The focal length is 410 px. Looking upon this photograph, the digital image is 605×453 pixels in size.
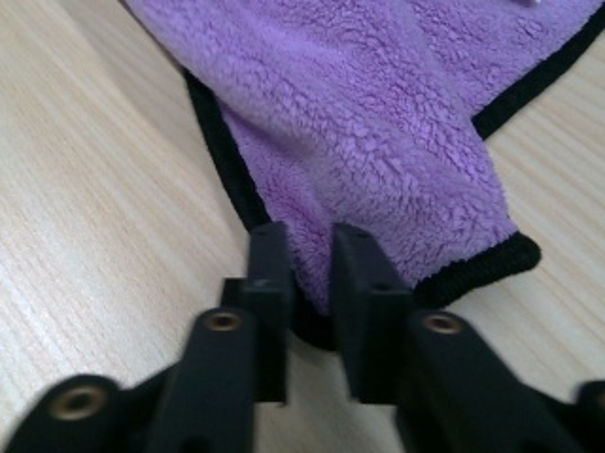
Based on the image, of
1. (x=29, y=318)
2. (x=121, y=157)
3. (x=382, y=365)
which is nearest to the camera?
(x=382, y=365)

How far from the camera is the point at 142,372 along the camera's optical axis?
0.098 metres

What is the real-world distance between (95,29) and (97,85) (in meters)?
0.026

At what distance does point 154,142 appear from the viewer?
125 mm

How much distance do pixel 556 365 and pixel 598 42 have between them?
0.131 m

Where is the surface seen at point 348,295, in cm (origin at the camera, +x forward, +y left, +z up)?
(8.0, -0.9, -1.3)

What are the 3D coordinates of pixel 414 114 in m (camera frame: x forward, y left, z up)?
(0.114, -0.030, 0.030)

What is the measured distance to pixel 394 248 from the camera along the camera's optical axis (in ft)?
0.330

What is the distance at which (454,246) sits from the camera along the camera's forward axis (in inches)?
3.91

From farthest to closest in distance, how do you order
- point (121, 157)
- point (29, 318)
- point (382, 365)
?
point (121, 157) > point (29, 318) > point (382, 365)

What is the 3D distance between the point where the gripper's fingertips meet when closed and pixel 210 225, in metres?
0.027

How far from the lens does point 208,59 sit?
0.111 meters

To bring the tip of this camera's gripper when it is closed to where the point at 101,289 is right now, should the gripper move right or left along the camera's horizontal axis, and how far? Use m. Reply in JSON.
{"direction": "left", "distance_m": 0.052}

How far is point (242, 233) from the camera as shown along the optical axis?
0.364 feet

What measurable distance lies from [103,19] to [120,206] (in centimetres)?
7.6

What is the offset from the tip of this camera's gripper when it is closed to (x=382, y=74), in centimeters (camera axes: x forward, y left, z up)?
(1.0, -2.5, 5.3)

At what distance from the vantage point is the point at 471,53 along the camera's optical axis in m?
0.154

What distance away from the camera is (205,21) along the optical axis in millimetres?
118

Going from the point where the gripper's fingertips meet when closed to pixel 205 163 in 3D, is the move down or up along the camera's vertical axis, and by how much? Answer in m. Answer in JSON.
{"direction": "up", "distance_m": 0.027}

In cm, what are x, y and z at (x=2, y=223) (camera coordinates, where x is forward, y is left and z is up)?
(10.7, 8.4, 0.1)

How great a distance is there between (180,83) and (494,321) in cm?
12.1

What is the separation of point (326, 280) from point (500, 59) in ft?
0.380

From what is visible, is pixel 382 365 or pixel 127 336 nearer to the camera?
pixel 382 365

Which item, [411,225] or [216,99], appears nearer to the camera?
[411,225]

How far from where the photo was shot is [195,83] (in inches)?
5.18

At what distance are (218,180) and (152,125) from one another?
0.033m

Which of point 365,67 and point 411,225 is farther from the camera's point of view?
point 365,67
